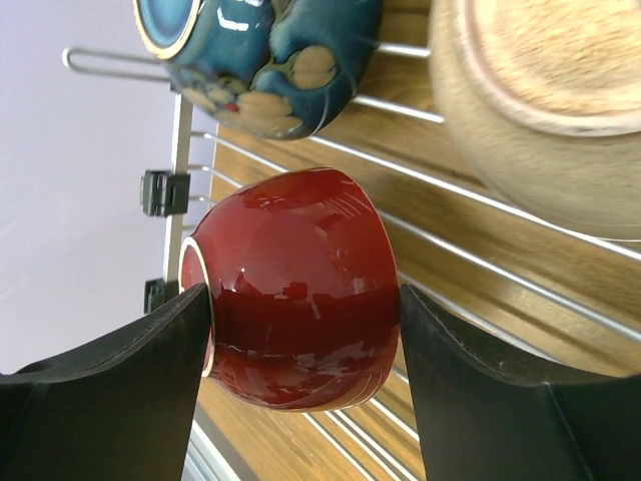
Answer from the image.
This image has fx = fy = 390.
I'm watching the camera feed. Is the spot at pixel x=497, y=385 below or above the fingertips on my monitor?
Below
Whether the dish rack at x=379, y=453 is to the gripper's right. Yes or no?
Yes
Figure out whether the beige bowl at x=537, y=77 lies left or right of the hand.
Right
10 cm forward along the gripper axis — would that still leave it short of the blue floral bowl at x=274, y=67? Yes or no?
No
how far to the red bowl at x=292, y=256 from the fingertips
2.4 cm
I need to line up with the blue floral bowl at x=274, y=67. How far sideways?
Left by 1.3 cm
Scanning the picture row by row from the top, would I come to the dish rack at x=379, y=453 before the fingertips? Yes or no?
No
